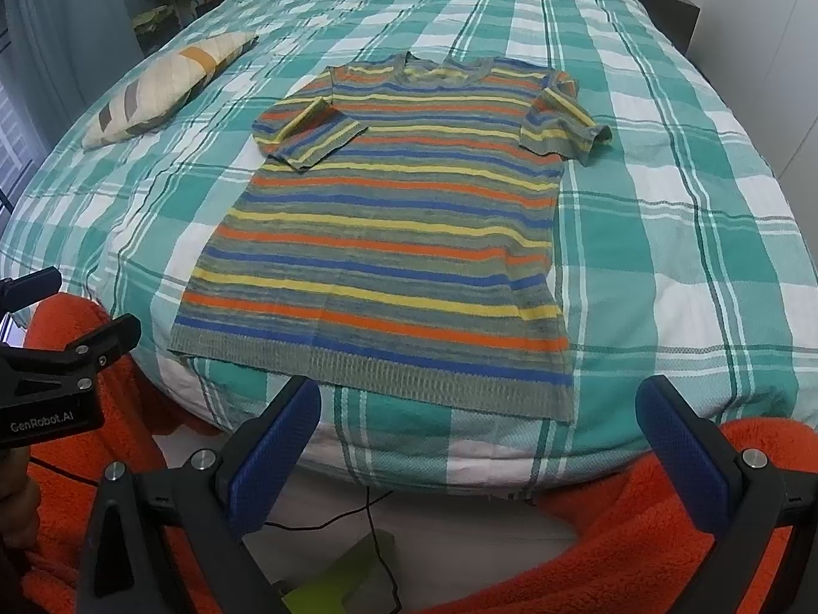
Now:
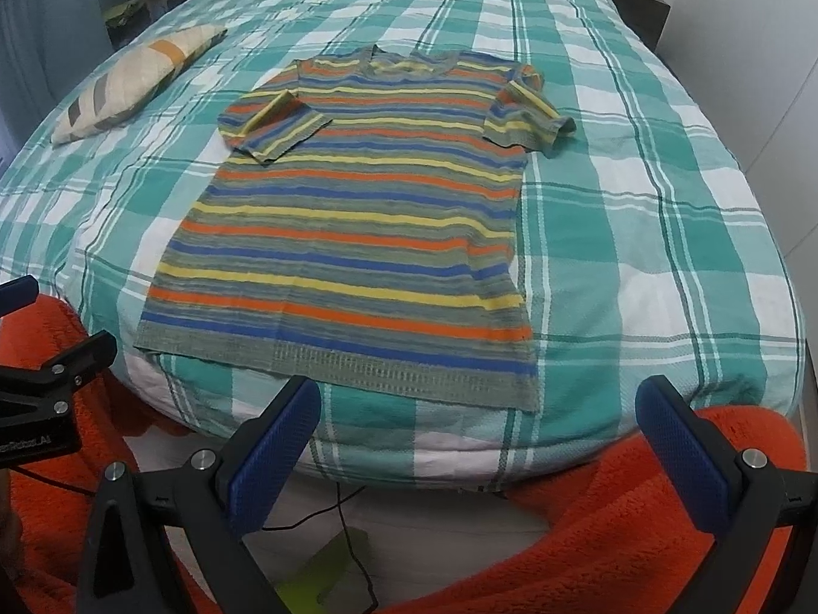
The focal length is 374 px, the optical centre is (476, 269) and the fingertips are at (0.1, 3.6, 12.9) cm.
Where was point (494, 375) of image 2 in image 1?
[531, 385]
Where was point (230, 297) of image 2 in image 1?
[266, 303]
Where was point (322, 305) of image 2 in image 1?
[360, 313]
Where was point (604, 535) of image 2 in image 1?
[631, 546]
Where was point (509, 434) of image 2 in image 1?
[543, 443]
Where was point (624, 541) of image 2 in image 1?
[649, 552]
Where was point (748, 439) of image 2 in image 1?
[773, 450]
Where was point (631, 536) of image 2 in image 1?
[657, 548]
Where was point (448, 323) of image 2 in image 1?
[486, 332]
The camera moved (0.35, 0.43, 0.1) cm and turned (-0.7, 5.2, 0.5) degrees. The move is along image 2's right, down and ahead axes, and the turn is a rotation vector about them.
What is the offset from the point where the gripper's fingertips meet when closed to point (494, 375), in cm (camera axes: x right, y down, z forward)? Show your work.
Match in image 1: (531, 385)
Lens distortion: small
Without the rotation = (531, 385) rotated by (0.7, -5.2, -0.5) degrees = (498, 379)
Disparity in x = 498 - 494 = 4 px, too small to triangulate
Depth: about 27.8 cm
Right of the camera: about 1.4 cm
Down from the camera: about 8.2 cm
From the fingertips = (right, down, depth) - fingertips = (1.4, 8.2, 27.8) - (0.1, 3.6, 12.9) = (1.3, 4.6, 14.9) cm
Is that point where the fingertips would close? no
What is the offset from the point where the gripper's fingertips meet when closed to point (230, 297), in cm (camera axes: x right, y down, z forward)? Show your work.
Match in image 1: (266, 303)
Lens distortion: too large to triangulate
Depth: about 27.8 cm
Right of the camera: about -21.8 cm
Down from the camera: about 2.5 cm
From the fingertips = (right, down, depth) - fingertips = (-21.8, 2.5, 27.8) - (0.1, 3.6, 12.9) = (-21.9, -1.1, 14.9) cm
Is that point where the fingertips would close? no
